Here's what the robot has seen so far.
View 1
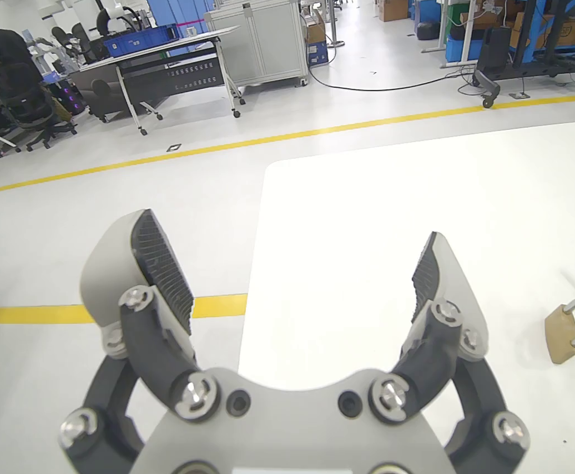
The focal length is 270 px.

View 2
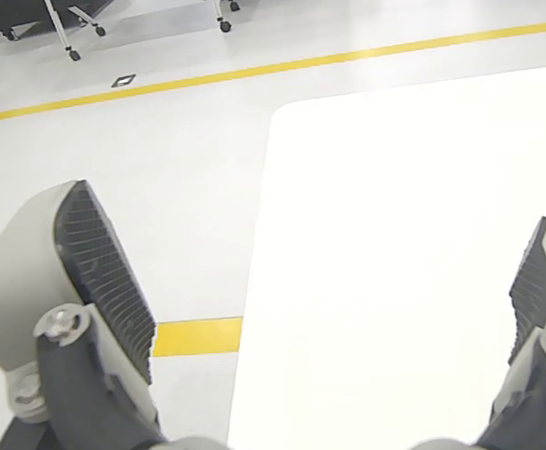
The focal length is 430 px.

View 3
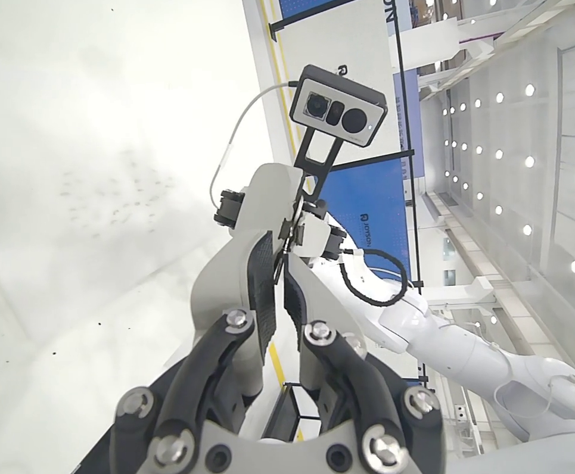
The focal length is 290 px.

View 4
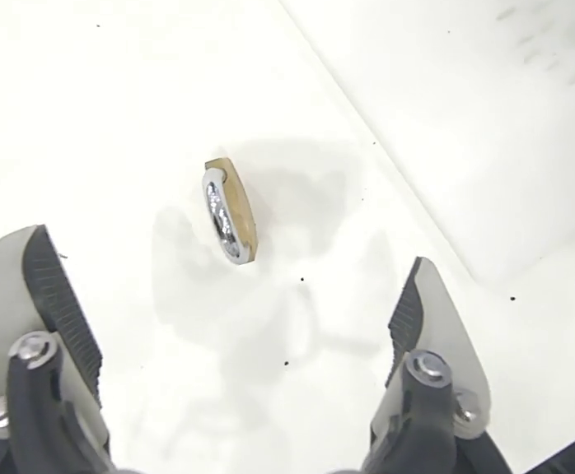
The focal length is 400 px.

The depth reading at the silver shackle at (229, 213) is 0.13 metres.
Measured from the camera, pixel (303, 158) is 0.19 metres away.
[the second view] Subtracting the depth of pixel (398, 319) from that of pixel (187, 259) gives 1.05 metres.
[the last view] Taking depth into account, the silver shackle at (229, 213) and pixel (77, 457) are 0.09 metres apart.
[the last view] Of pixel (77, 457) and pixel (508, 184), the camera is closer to pixel (77, 457).
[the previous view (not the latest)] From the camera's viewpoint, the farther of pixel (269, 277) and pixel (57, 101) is pixel (57, 101).
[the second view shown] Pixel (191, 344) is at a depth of 1.14 metres.
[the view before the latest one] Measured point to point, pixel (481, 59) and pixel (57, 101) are 7.21 metres apart.
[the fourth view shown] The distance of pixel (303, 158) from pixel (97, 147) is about 0.10 metres.
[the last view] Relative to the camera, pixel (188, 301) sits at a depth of 0.20 metres.
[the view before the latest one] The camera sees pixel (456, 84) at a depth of 6.72 metres.
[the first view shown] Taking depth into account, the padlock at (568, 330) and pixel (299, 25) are 3.15 metres apart.
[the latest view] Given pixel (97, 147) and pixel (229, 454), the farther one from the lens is pixel (229, 454).
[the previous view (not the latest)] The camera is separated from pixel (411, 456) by 0.06 metres.
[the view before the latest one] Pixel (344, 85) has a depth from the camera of 0.20 metres.
